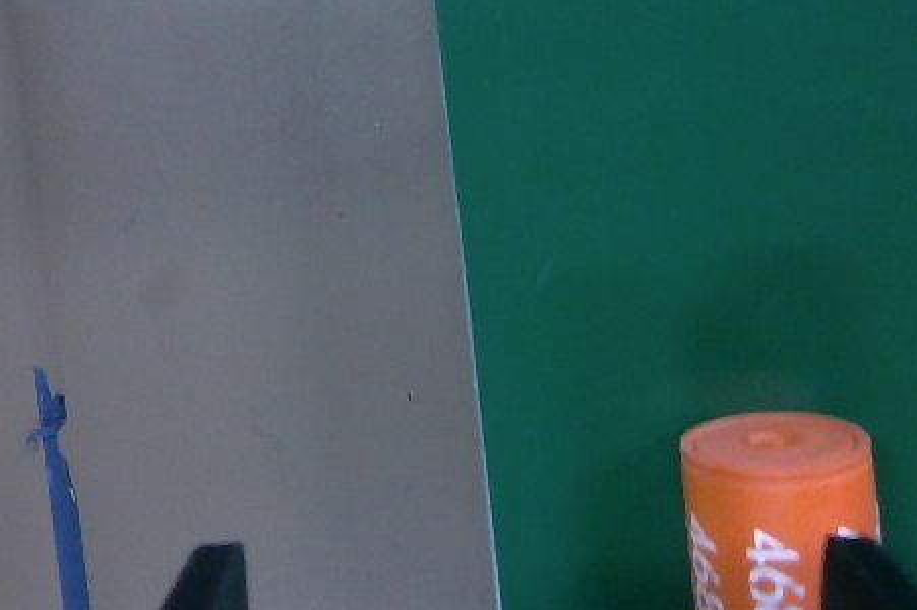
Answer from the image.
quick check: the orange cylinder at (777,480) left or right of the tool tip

Right.

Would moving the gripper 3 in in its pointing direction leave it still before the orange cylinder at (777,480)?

No.

